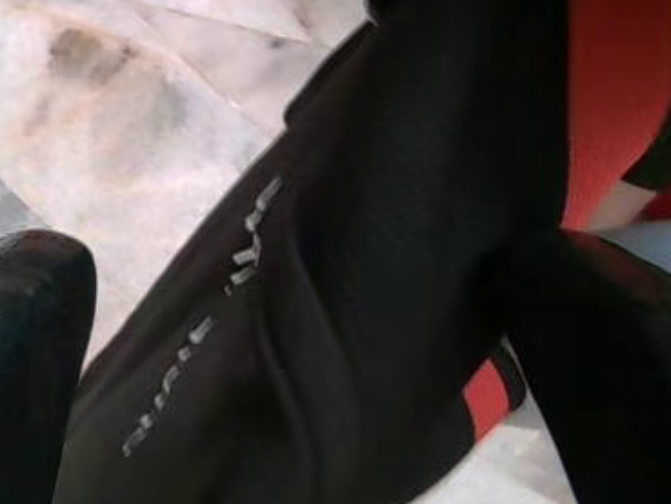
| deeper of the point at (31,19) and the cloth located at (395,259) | The point at (31,19) |
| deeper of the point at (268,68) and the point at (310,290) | The point at (268,68) |
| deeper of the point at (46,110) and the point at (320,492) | The point at (46,110) |
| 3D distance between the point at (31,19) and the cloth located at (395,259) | 97 cm |
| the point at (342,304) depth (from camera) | 10 cm |
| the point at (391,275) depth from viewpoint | 10 cm |
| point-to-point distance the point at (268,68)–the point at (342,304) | 104 cm |
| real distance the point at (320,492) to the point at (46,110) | 89 cm |
